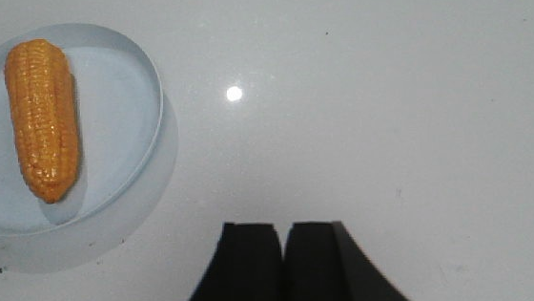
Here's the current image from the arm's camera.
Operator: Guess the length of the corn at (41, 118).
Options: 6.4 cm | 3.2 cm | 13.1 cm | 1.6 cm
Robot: 13.1 cm
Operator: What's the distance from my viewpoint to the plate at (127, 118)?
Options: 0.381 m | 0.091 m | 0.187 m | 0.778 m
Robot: 0.381 m
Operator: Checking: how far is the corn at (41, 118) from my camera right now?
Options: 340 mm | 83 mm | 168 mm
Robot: 340 mm
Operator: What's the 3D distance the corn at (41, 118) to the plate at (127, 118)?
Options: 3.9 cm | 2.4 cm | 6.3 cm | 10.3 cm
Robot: 6.3 cm
